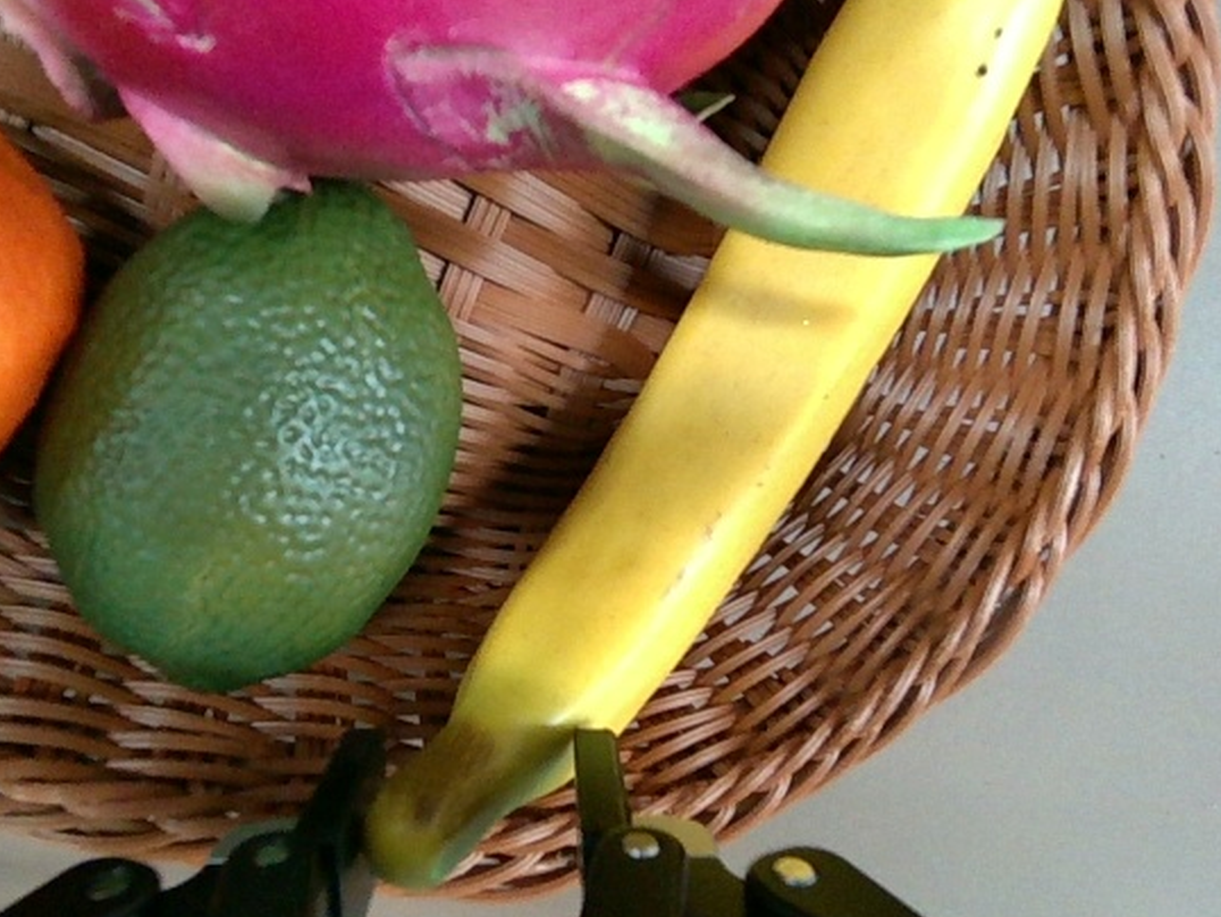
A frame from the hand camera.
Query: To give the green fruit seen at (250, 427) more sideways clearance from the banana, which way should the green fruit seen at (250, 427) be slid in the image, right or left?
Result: left
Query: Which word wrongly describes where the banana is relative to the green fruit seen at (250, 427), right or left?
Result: left
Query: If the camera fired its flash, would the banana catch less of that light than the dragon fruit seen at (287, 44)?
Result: yes
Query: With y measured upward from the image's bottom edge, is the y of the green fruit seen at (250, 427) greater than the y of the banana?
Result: no
